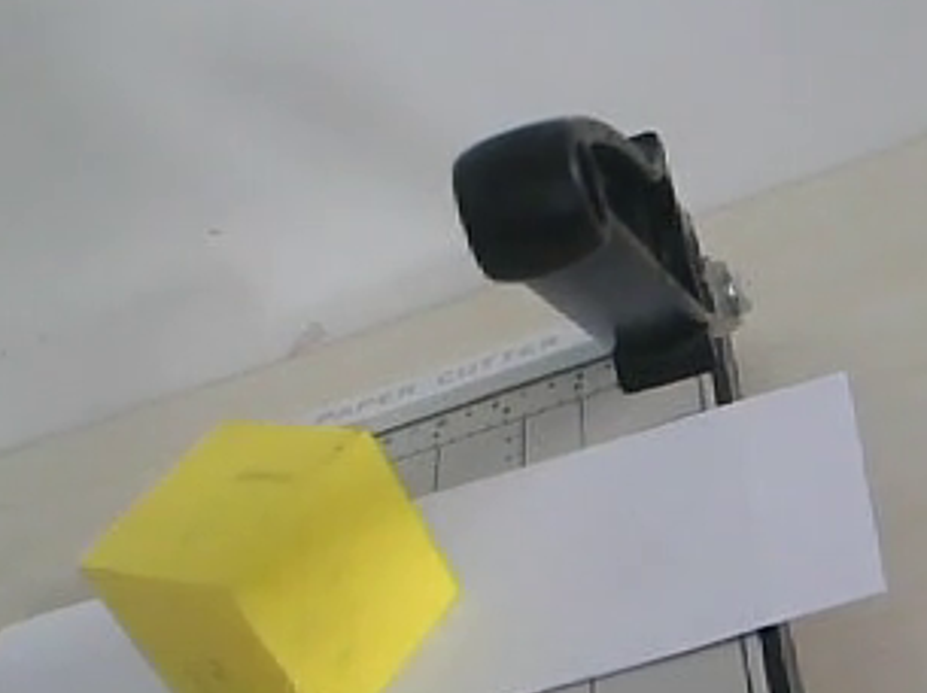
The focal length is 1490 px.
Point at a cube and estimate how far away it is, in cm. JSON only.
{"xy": [275, 575], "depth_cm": 36.1}
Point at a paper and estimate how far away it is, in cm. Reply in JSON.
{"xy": [682, 536], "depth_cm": 40.3}
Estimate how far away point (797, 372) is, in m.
0.519
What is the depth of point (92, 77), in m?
0.580
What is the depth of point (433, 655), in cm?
40.5
